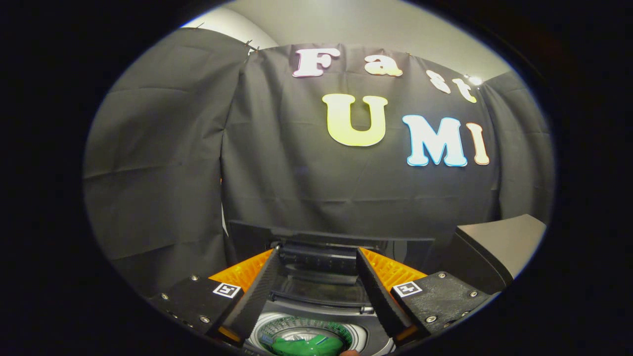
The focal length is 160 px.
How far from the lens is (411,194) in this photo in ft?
2.26

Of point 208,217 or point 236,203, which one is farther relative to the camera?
point 236,203

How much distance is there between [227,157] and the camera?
0.63 m

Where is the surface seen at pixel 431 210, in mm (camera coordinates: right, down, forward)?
(555, 151, 666)

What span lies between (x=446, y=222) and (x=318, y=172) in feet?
2.42

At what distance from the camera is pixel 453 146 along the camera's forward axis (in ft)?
2.00

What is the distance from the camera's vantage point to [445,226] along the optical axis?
647 mm

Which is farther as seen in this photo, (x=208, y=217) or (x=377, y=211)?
(x=377, y=211)

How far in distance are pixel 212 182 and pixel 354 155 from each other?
64.7 centimetres

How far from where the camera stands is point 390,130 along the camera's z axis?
697 millimetres

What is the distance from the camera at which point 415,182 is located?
0.69m

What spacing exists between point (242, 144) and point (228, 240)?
0.52 metres

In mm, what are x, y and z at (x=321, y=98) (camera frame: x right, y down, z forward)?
(0, -488, 696)

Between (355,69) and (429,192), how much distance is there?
2.829 feet

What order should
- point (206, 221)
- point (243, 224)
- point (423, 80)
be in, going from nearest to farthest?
1. point (243, 224)
2. point (206, 221)
3. point (423, 80)

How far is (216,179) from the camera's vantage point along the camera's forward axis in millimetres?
604

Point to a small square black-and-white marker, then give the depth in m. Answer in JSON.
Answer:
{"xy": [227, 289], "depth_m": 0.060}

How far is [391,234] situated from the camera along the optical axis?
2.311 feet
